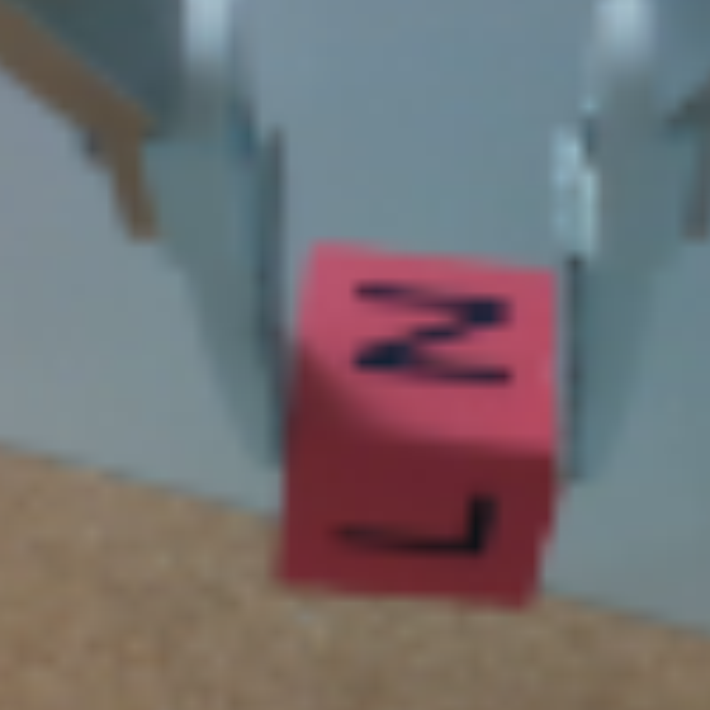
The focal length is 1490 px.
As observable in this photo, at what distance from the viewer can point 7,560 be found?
0.439 meters

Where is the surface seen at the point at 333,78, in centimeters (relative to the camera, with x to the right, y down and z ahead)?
(-0.6, -8.0, 43.5)

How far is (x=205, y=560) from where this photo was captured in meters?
0.443

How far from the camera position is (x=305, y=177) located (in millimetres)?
452

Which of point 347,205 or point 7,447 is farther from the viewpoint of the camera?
point 7,447

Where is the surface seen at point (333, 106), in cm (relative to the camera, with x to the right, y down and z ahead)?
(-0.6, -7.3, 43.9)

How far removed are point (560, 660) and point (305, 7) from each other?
20.0 cm

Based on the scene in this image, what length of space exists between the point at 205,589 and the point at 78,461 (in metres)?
0.071

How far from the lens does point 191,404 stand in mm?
461

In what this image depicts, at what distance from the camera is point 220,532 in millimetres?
454

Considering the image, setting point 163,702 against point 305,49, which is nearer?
point 163,702

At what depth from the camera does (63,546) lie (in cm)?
44.5

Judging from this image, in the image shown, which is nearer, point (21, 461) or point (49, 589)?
point (49, 589)

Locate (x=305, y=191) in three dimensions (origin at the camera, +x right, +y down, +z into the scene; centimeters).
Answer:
(-1.5, -4.9, 45.4)

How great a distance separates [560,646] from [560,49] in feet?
0.553

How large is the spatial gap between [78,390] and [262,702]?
0.407ft

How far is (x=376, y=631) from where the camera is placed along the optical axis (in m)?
0.424

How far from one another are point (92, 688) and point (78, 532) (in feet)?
0.203

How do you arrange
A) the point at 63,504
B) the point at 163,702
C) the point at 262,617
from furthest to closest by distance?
1. the point at 63,504
2. the point at 262,617
3. the point at 163,702

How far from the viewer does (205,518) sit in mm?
458

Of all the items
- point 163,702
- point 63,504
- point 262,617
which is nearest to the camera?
point 163,702

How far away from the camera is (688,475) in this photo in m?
0.443

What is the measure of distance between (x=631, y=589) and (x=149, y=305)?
17.2 cm
